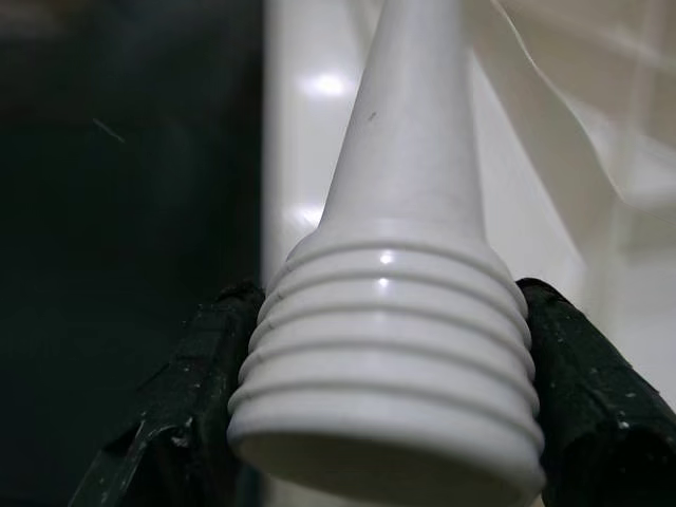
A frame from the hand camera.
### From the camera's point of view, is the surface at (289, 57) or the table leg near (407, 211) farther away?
The farther one is the surface at (289, 57).

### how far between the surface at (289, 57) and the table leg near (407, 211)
The distance is about 175 mm.

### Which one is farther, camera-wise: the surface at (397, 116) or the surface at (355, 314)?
Looks like the surface at (397, 116).

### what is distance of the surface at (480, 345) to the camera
Estimated at 61 mm.

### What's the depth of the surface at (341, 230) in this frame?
It's 71 mm away.

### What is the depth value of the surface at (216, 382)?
Estimated at 67 mm.

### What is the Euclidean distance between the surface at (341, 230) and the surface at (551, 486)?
About 51 mm apart.

